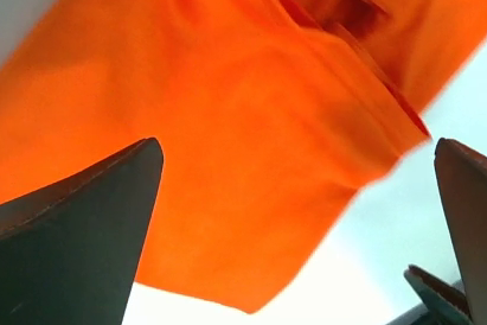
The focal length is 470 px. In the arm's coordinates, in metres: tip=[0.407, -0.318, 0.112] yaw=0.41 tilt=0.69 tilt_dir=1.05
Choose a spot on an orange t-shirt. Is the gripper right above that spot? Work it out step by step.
Orange t-shirt: pixel (275, 29)
Where the gripper would land: (198, 62)
Error right in the image ≈ 0.036 m
Error up in the image ≈ 0.012 m
Image right, in the arm's axes = (cos(yaw), sin(yaw)) = (cos(0.41), sin(0.41)) = (0.917, 0.399)
Image up, in the arm's axes = (-sin(yaw), cos(yaw)) = (-0.399, 0.917)
Move = error right · image right + error up · image up = 0.036 · (0.917, 0.399) + 0.012 · (-0.399, 0.917) = (0.028, 0.025) m
Target = tip + move = (0.407, -0.318) + (0.028, 0.025) = (0.435, -0.293) m
Distance to move = √(0.028² + 0.025²) = 0.038 m
Lined up (within 0.02 m)? 0.038 ≥ 0.02, so no
